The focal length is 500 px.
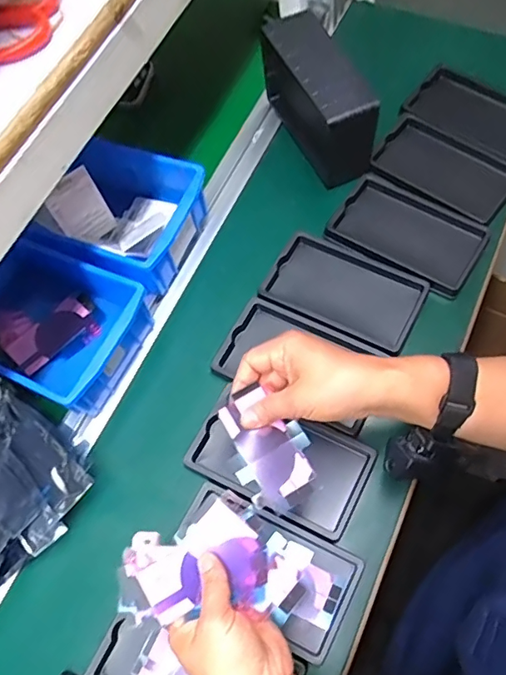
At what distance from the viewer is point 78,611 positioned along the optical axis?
1.426 feet

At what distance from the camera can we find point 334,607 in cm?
40.1

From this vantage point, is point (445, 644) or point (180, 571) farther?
point (180, 571)

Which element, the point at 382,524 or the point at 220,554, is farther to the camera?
the point at 382,524

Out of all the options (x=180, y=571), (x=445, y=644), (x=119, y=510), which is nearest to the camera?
(x=445, y=644)

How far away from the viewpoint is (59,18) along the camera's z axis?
0.407 m

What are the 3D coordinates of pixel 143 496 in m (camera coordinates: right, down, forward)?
(-0.103, 0.155, 0.477)

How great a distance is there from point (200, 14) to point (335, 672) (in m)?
0.851

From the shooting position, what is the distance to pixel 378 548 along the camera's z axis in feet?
1.369

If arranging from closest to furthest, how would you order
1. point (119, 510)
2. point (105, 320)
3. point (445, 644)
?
point (445, 644), point (119, 510), point (105, 320)

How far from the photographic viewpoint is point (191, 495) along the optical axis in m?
0.476

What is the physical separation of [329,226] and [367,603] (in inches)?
15.11

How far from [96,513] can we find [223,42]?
2.265 ft

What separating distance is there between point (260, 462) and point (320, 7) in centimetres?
60.8

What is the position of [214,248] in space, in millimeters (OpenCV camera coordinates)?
(-41, -95, 593)

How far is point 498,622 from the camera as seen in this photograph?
0.848 feet

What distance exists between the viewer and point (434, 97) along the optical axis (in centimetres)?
69.5

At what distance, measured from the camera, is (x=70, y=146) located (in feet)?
1.371

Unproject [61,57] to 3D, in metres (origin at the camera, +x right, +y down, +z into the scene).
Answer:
(-0.132, -0.192, 0.397)

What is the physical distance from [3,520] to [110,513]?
0.086m

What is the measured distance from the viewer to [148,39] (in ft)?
1.471

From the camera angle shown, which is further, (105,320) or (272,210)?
(272,210)

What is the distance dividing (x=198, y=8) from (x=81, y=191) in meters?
0.402
